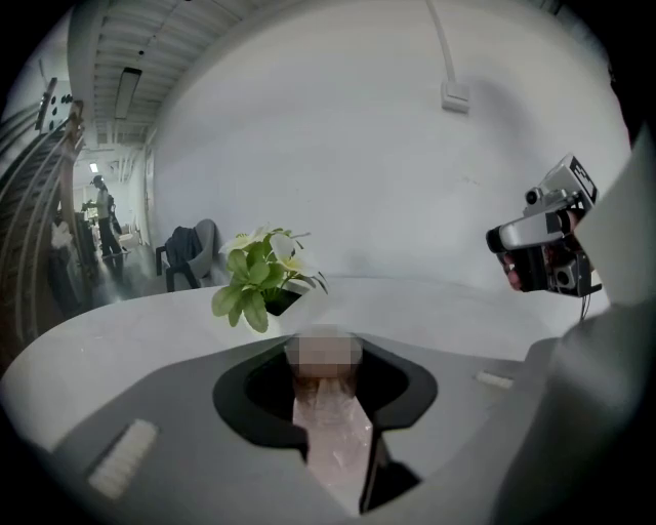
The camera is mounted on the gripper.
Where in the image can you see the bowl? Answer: not in view
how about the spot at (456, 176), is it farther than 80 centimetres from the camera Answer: no
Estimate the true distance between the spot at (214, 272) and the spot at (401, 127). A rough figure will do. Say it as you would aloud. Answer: one hundred thirty-four centimetres
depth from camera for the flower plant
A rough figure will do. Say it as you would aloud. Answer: fourteen centimetres
